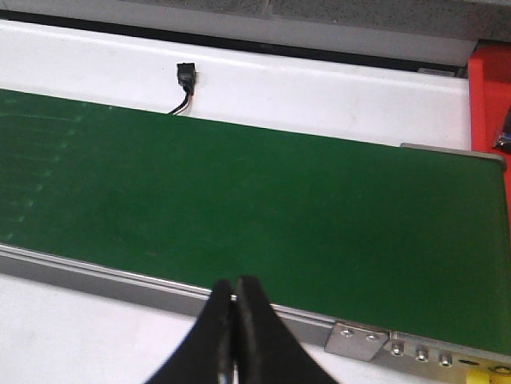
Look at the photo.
Question: Along the gripper's pointing direction, how far is the fingertip plane from the green conveyor belt at x=378, y=235? Answer in inches. Round it. Answer in JSON.
Answer: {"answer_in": 7}

Question: Give the horizontal offset in the image from the fingertips to the green conveyor belt at x=378, y=235. Answer in inches. Round it. Answer in JSON. Count right as positive.
Answer: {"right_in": 4}

